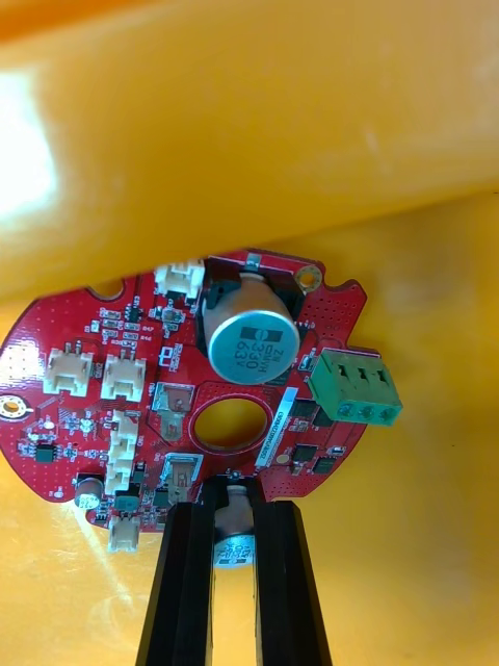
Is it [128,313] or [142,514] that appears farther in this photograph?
[142,514]

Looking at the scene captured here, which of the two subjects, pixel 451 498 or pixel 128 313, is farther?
pixel 451 498

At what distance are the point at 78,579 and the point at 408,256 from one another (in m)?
0.142

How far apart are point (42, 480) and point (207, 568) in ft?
0.171

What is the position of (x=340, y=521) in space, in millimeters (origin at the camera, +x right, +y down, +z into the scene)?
(32, 62, 127)

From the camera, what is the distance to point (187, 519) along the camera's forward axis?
0.093m

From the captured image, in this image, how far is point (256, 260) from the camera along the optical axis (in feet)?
0.272

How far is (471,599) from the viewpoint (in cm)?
14.5

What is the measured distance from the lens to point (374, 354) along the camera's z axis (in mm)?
101

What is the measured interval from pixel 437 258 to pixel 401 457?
59 millimetres

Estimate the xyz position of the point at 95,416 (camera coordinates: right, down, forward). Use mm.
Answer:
(-34, 22, 96)

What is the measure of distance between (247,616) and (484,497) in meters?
0.091

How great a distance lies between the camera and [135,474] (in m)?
0.106

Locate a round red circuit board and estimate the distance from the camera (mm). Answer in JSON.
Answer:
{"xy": [187, 406], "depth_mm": 98}

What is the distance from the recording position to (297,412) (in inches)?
4.13

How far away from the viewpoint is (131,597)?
13.9cm

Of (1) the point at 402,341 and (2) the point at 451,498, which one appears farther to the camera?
(2) the point at 451,498

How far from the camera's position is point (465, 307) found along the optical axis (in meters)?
0.100
